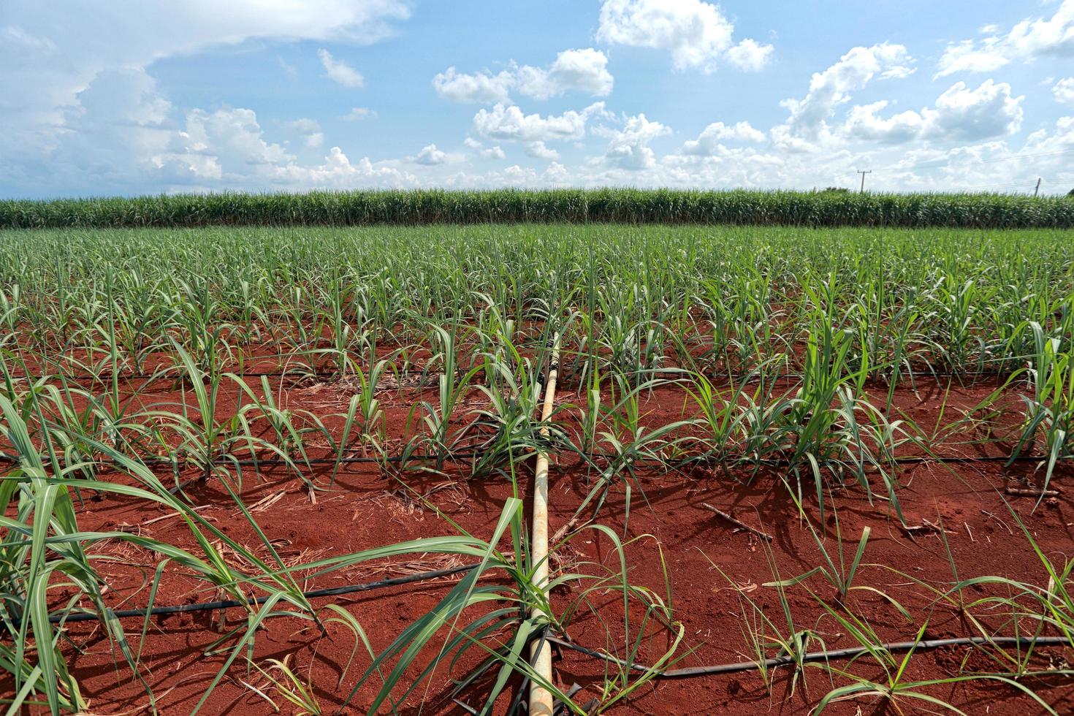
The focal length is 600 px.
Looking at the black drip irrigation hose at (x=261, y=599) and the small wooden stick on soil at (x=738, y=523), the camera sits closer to the black drip irrigation hose.
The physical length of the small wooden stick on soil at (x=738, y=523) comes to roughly 0.33m.
